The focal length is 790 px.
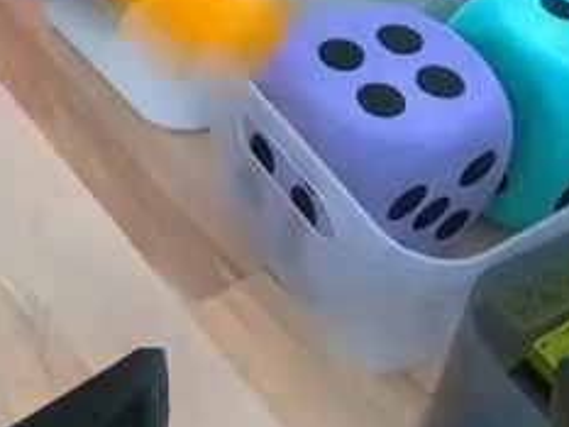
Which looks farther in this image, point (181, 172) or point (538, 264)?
point (181, 172)

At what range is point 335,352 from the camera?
0.303 metres

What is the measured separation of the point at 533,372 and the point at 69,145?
21.6cm

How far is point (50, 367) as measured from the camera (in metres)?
0.280

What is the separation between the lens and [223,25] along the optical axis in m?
0.195

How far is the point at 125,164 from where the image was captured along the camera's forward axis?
349 mm

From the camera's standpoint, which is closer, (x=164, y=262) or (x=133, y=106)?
(x=164, y=262)

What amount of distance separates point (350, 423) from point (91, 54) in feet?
0.697

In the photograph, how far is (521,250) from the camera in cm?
24.3

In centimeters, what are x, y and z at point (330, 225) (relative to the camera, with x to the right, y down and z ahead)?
(1.5, 0.4, 26.2)

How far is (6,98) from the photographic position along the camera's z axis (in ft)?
1.195

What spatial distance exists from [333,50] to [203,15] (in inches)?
3.83

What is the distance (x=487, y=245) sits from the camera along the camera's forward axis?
0.337 m

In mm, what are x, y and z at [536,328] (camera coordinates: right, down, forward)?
(97, 44, 304)

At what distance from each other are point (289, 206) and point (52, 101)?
14.5 cm

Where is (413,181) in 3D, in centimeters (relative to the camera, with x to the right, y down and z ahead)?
(4.3, -1.0, 26.7)

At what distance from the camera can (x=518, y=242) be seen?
241 millimetres

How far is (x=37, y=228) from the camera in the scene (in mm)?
319

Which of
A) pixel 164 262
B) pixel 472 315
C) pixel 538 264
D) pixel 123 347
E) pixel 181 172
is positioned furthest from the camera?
pixel 181 172

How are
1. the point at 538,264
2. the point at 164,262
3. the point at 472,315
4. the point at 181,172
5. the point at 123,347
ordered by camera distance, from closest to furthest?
1. the point at 472,315
2. the point at 538,264
3. the point at 123,347
4. the point at 164,262
5. the point at 181,172

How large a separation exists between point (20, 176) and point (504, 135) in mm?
196

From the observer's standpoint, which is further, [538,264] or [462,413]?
[538,264]

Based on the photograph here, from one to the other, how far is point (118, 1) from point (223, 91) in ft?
0.299
